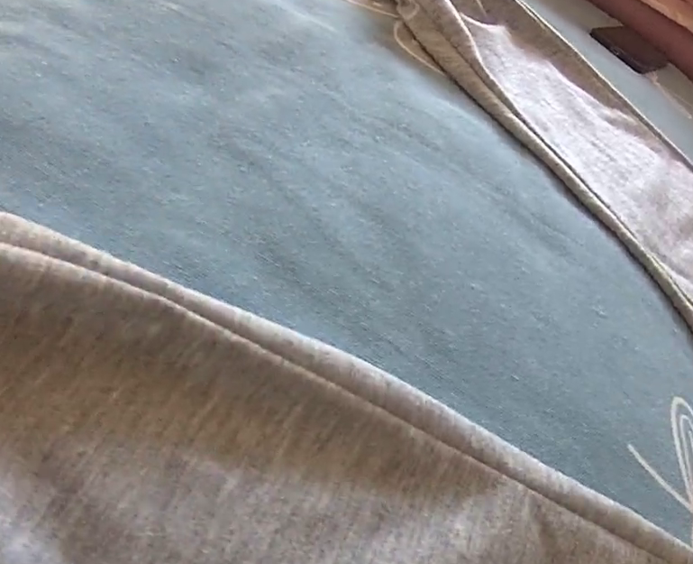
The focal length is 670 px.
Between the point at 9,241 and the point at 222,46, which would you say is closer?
the point at 9,241

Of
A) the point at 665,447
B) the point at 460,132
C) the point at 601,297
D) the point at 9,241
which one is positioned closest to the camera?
the point at 9,241

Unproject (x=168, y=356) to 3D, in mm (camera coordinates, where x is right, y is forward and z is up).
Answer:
(-48, 177, -20)

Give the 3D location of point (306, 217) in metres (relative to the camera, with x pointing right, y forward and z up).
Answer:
(-0.015, 0.252, 0.024)

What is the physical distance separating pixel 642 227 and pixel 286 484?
0.295 m

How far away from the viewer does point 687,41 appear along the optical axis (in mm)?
800

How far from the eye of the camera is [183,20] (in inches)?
12.62

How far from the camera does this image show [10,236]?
161mm

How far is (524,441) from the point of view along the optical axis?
0.220 meters

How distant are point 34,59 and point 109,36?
0.043 m

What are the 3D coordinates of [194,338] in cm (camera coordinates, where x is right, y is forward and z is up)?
(-4.1, 17.7, -1.5)

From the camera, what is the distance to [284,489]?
0.171m

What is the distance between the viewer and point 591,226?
1.130ft

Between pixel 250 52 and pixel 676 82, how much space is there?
636 millimetres

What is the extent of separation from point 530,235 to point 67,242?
21.3 cm

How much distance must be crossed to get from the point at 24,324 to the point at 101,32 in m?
0.184

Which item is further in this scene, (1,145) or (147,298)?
(1,145)

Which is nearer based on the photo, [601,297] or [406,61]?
[601,297]

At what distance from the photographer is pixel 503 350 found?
24.7 centimetres

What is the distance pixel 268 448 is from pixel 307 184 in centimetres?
12.2

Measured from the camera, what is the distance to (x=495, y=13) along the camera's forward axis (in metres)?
0.497

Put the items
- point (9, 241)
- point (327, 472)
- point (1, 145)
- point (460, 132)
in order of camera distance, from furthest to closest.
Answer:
point (460, 132) > point (1, 145) > point (327, 472) > point (9, 241)

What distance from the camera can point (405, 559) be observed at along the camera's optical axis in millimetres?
171
